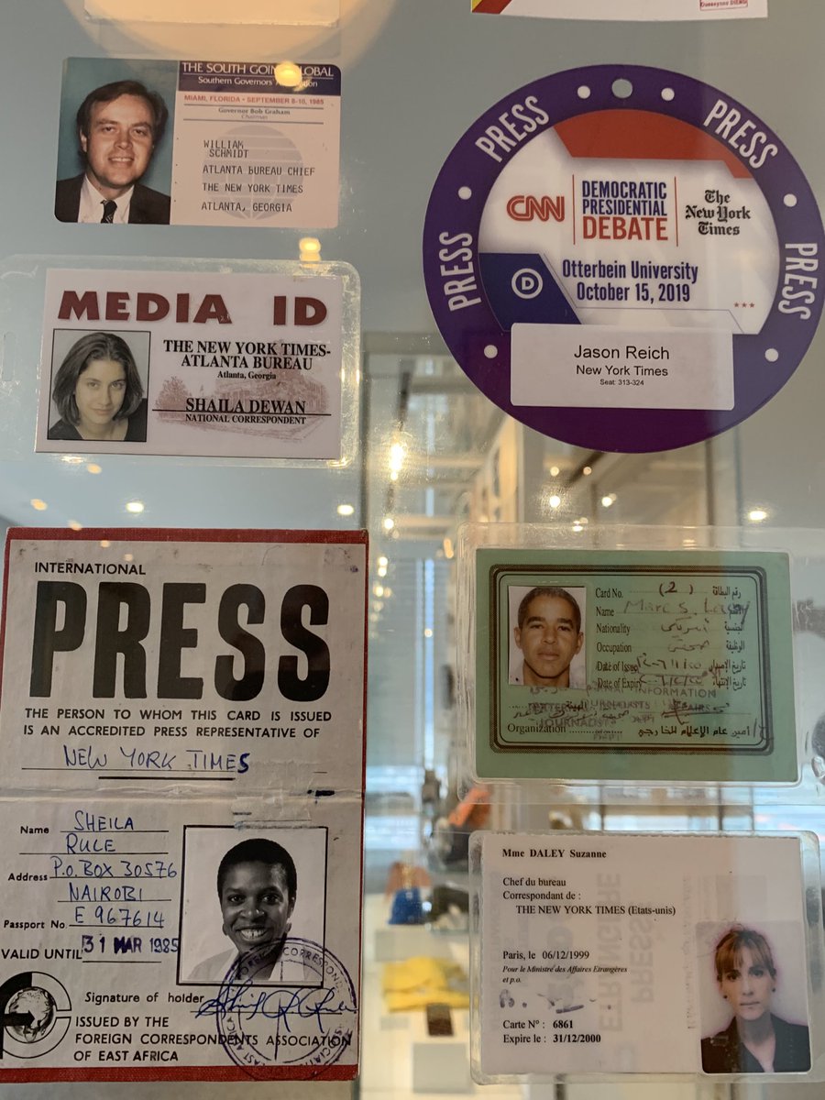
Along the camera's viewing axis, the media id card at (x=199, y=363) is 386 millimeters out.
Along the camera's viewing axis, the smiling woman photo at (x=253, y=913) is 369 millimeters out.
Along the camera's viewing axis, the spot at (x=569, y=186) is 397 millimeters out.
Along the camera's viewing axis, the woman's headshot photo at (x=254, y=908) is 369 millimeters out.
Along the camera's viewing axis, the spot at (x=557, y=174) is 397 millimeters out.
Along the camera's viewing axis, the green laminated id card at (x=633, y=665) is 375 millimeters out.
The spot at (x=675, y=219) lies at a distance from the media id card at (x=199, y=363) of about 150 millimeters.
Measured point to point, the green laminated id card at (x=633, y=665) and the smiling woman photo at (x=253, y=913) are 129 millimeters apart.
